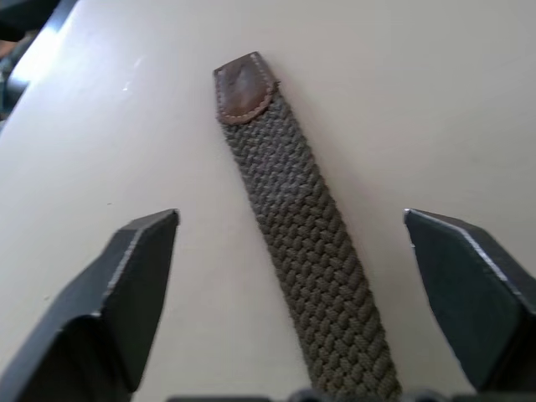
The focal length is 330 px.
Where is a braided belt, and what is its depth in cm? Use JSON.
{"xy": [302, 260], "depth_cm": 12.5}
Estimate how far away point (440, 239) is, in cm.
8.2
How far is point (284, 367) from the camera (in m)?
0.118
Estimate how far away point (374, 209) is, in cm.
12.4
